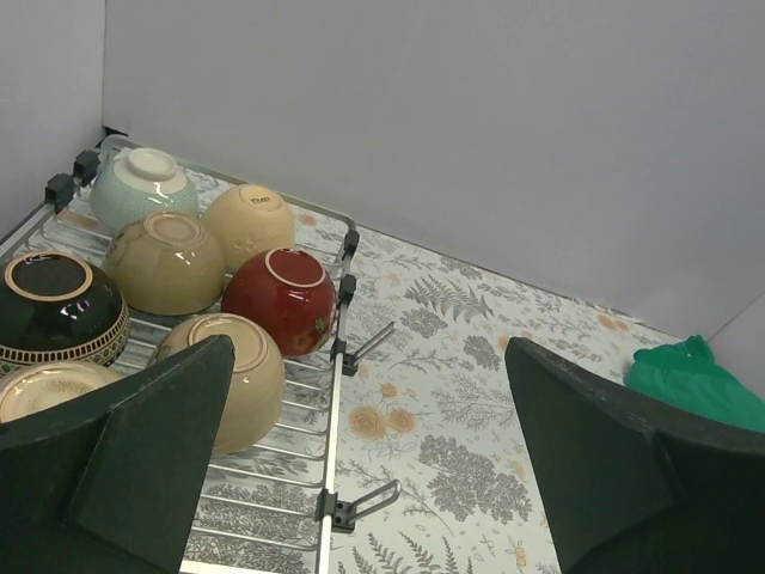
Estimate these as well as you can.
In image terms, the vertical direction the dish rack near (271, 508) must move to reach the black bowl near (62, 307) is up.
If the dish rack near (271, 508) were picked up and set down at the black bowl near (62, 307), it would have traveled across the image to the left.
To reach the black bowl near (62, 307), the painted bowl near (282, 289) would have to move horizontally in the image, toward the left.
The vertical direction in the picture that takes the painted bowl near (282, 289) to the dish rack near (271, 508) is down.
